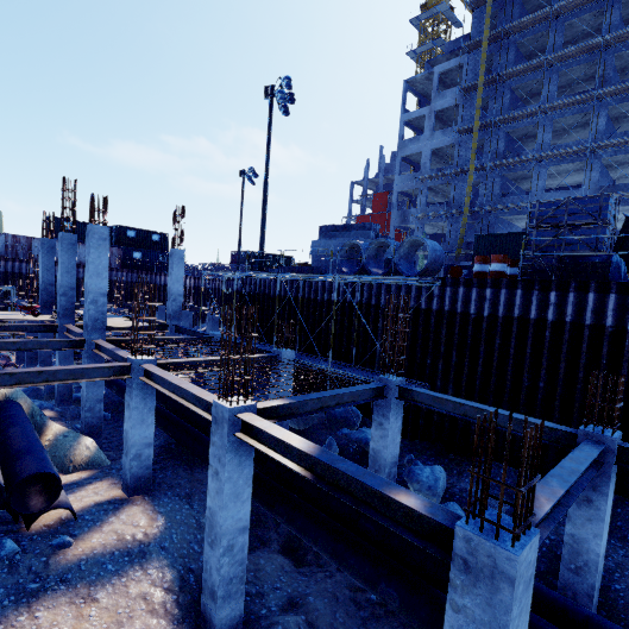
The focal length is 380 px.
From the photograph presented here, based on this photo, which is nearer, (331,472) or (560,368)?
(331,472)

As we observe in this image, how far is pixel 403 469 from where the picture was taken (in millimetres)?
12596

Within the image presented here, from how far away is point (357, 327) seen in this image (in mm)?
17009

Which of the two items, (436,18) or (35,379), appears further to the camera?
(436,18)

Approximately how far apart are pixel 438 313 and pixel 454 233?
27940 millimetres

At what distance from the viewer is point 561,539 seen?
9.04m

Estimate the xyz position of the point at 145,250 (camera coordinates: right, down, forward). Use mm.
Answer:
(-19721, -7443, 46426)

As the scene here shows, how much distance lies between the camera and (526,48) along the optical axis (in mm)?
36373

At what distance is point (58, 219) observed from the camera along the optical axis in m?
44.8

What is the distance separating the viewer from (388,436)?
10.3 metres

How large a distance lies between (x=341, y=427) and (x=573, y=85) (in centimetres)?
3963

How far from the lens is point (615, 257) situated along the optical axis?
10995 mm

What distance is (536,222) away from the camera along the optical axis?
41.0 ft

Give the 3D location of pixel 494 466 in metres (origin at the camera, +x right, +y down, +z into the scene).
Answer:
(5.89, 4.99, 11.94)

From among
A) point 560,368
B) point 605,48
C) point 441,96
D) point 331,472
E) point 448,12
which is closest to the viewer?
point 331,472

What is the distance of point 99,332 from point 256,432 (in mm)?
10518

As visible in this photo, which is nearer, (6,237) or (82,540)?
(82,540)

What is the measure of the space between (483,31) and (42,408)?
47621 millimetres

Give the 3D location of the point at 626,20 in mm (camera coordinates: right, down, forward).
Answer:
(26589, -24925, 31626)

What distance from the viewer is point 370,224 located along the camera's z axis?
22329mm

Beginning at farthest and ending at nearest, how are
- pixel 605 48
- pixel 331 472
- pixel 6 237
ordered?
pixel 6 237 > pixel 605 48 > pixel 331 472

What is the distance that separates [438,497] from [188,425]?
8.73m

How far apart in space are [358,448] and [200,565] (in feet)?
21.6
